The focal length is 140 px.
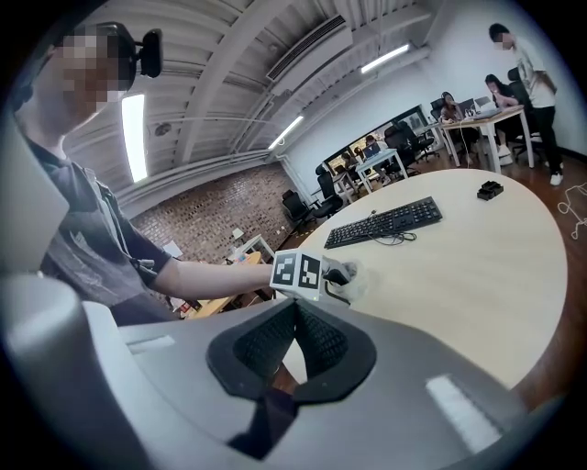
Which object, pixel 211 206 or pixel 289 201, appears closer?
pixel 211 206

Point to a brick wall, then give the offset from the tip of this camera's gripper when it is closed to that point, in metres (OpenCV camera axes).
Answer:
[211, 216], offset (-1.637, -0.361, 2.368)

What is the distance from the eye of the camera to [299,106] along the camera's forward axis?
9.417 feet

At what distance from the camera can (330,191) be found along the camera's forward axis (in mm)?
2393

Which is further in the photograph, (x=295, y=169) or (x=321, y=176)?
(x=295, y=169)

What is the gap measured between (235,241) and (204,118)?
220.1 cm

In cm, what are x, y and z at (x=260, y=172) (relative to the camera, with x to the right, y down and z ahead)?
(-101.7, -177.2, 386.8)

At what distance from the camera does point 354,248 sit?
467 millimetres

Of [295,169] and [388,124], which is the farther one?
[295,169]

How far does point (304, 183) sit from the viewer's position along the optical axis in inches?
185.47

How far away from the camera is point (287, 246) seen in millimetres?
3400

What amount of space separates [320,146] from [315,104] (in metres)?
1.247

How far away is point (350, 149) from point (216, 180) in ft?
12.300

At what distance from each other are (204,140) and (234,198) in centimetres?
135.5

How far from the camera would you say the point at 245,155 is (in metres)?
3.048

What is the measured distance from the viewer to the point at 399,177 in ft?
8.581

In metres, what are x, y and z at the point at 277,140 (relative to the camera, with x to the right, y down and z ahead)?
(-0.454, -2.319, 3.157)

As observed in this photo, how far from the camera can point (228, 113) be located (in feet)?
6.079
